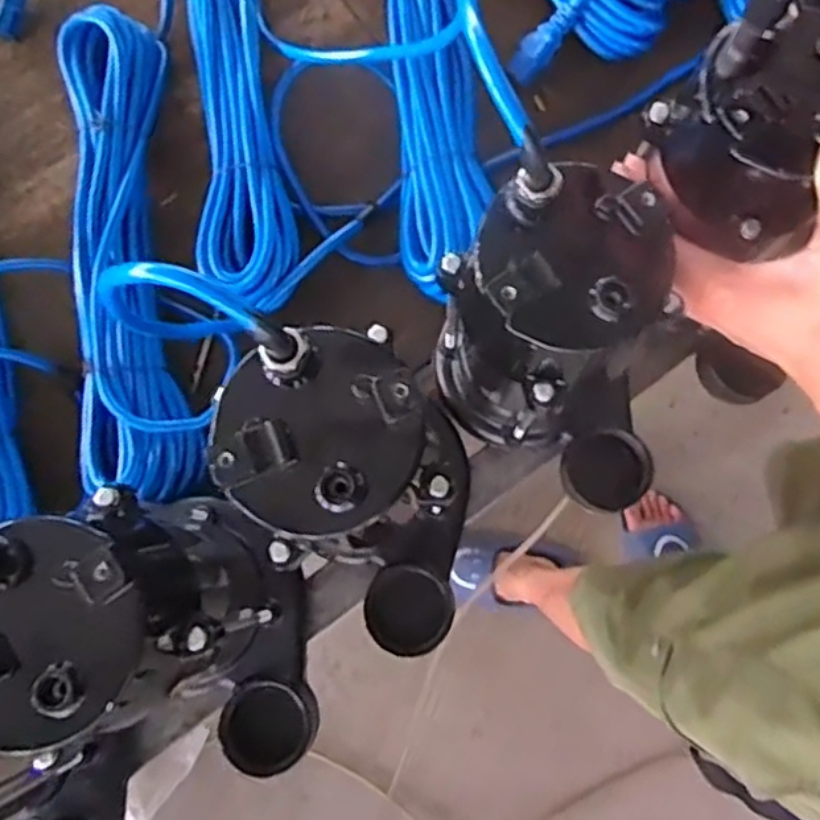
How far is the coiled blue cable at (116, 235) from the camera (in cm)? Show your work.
Edges: (116, 8), (144, 498)
Physical size ≈ 33.0 cm
Size in the image = sqrt((144 - 116)^2 + (498 - 8)^2) = 491 px
Focal length ≈ 810 px
Distance = focal length * physical size / size in the image = 810 * 33.0 / 491 = 54.4 cm
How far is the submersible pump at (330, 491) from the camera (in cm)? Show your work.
Edges: (380, 327), (380, 648)
Physical size ≈ 16.1 cm
Size in the image = 648 - 327 = 321 px
Distance = focal length * physical size / size in the image = 810 * 16.1 / 321 = 40.6 cm
